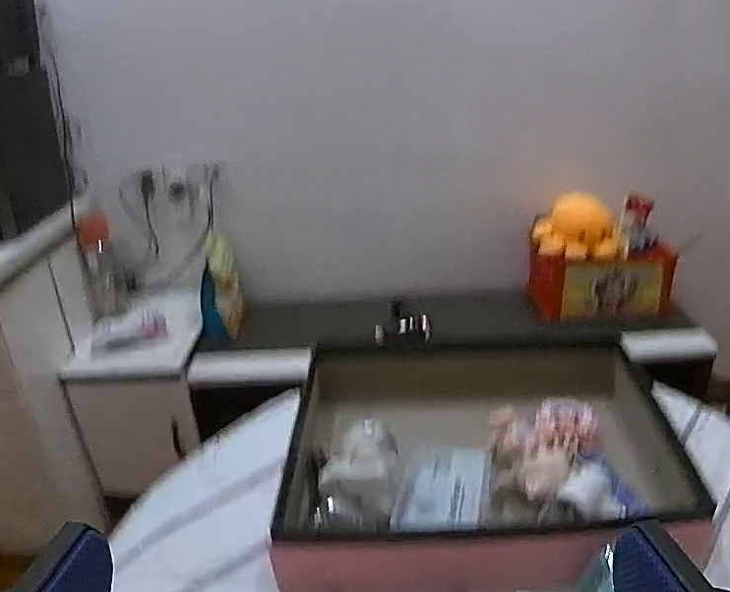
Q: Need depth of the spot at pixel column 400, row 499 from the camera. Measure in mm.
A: 381 millimeters.
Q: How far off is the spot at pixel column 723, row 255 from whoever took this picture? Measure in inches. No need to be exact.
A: 59 inches.
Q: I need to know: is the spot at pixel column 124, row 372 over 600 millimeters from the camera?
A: Yes.
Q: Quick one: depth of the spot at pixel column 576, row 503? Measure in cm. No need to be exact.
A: 34 centimeters.
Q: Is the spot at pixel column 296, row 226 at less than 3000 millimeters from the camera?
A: Yes.
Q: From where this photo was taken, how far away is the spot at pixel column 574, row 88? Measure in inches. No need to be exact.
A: 53 inches.
